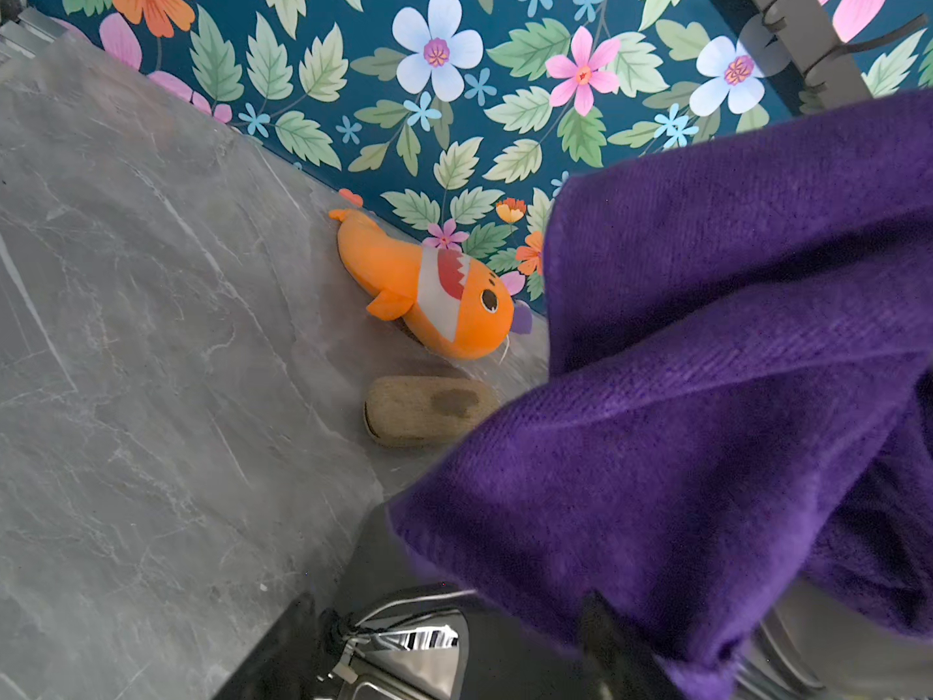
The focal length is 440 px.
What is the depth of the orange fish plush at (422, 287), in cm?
45.1
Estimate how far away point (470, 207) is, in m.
0.568
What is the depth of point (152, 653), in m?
0.260
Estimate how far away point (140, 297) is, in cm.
34.3
